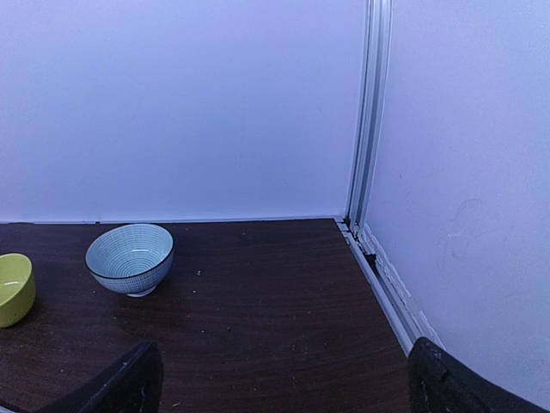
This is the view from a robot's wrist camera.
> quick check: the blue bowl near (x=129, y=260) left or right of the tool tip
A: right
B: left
B: left
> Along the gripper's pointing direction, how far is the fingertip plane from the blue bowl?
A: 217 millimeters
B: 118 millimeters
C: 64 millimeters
A: 217 millimeters
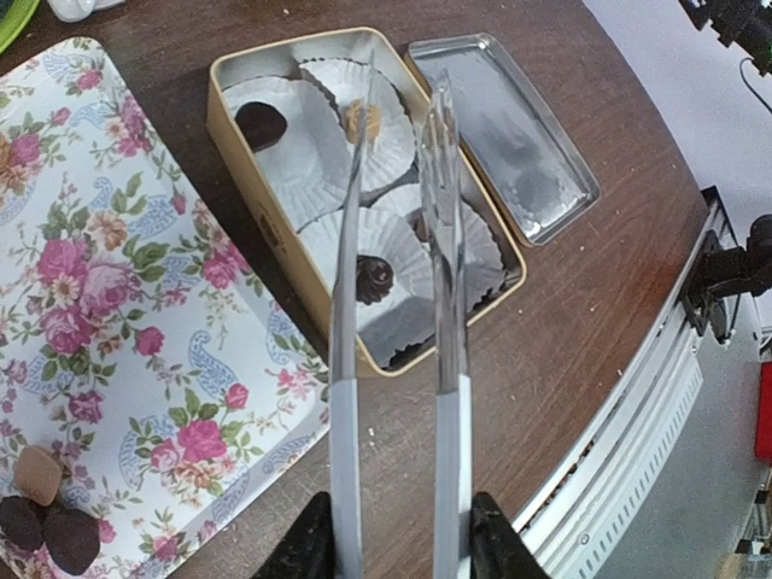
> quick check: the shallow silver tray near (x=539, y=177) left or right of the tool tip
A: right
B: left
A: right
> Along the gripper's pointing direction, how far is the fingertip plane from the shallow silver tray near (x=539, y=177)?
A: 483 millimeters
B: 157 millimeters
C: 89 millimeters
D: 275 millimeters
D: 275 millimeters
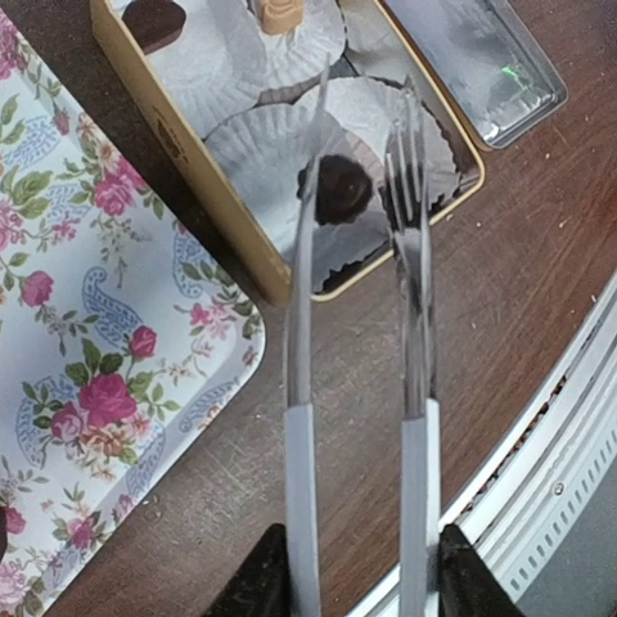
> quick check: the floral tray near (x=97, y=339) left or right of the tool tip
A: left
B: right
A: left
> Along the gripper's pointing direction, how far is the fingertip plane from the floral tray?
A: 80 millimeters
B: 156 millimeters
A: 80 millimeters
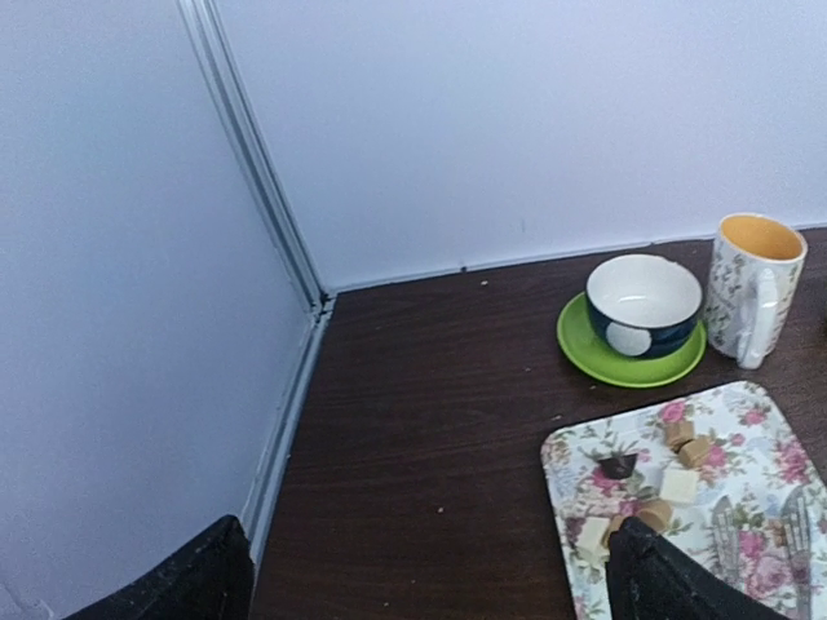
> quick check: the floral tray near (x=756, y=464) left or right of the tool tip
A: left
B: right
B: right
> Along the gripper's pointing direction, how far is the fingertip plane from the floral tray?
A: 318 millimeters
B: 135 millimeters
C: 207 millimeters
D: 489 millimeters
B: 135 millimeters
